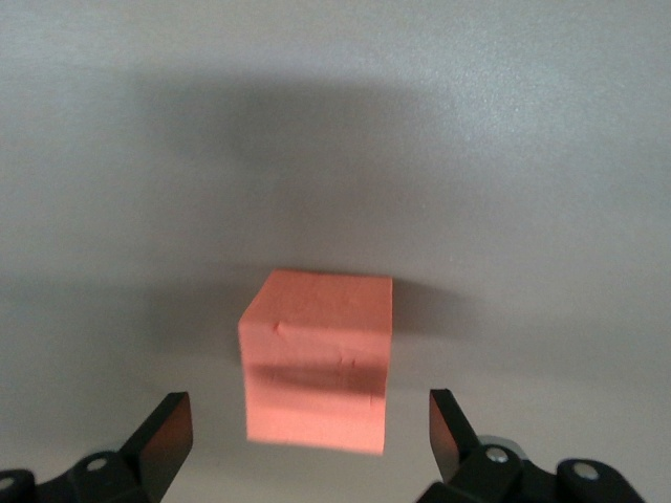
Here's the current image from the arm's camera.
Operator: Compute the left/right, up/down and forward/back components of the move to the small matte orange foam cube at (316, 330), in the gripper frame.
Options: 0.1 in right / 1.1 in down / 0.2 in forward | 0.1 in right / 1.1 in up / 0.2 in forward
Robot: 0.1 in right / 1.1 in up / 0.2 in forward
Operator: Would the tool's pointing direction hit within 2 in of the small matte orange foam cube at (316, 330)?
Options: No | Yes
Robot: Yes
